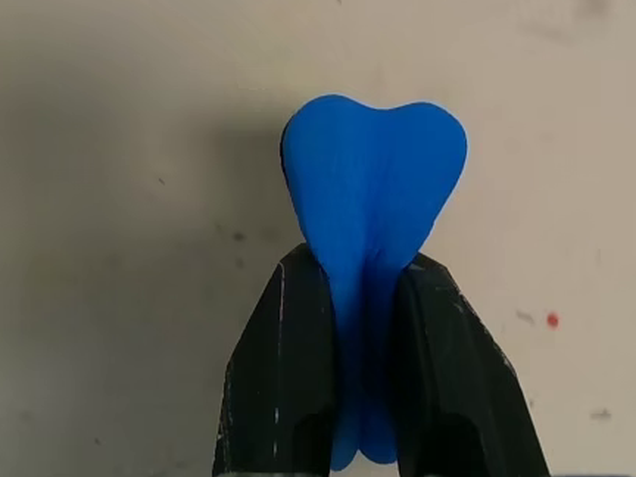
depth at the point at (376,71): 6.0 in
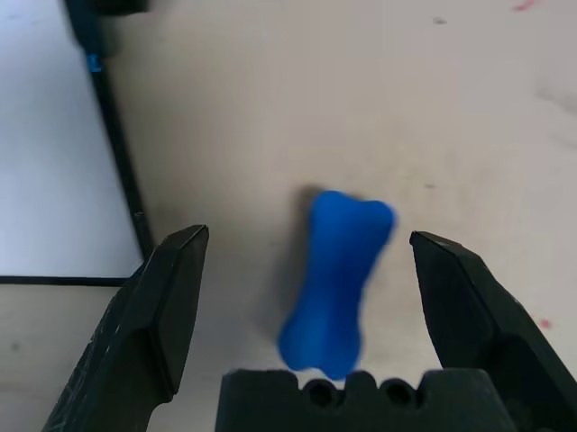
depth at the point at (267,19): 5.6 in
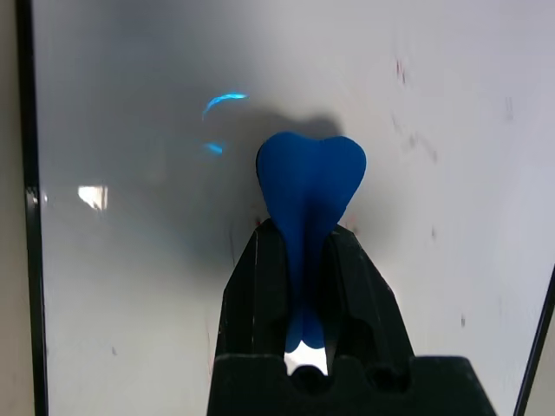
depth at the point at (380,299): 3.3 in
